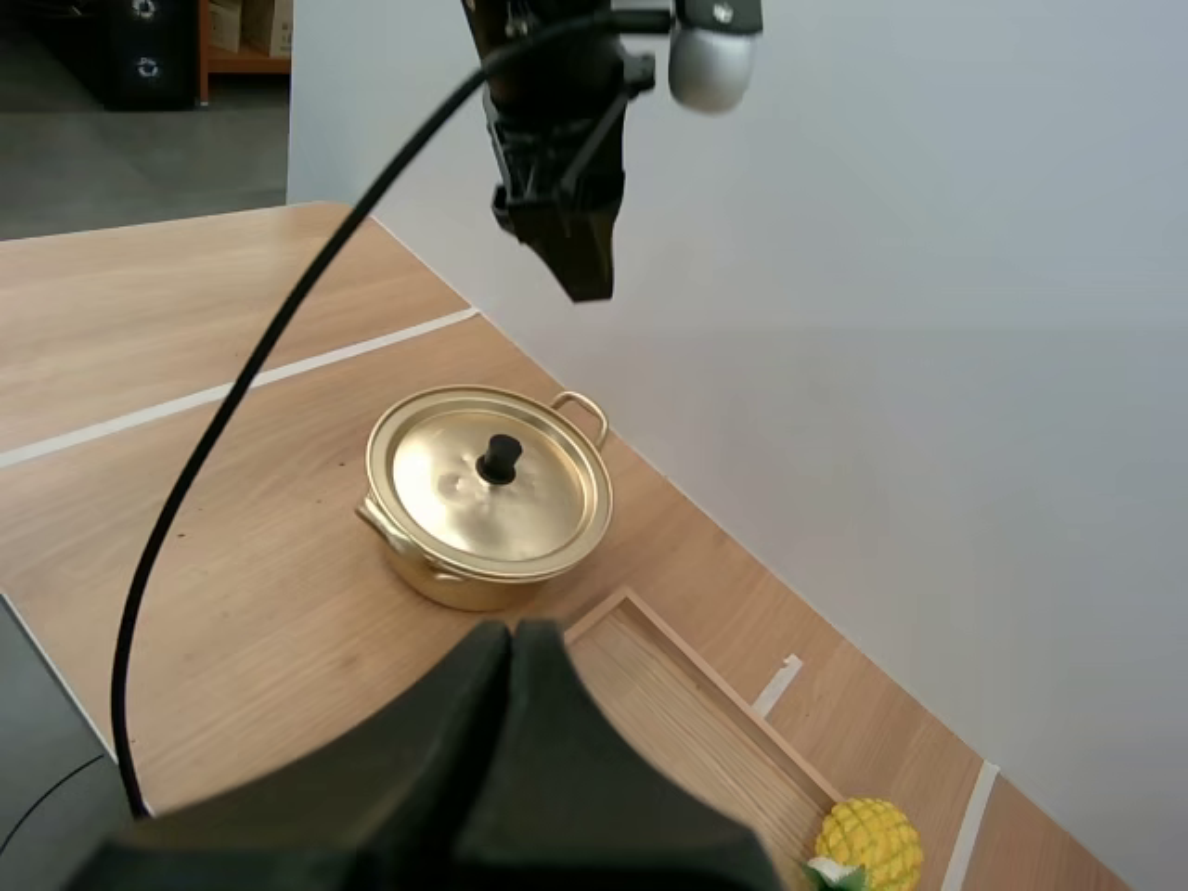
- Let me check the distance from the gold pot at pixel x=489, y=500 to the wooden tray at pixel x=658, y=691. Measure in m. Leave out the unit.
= 0.175
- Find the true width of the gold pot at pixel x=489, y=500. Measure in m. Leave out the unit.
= 0.168
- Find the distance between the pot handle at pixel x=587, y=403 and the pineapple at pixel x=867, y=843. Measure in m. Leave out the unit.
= 0.338
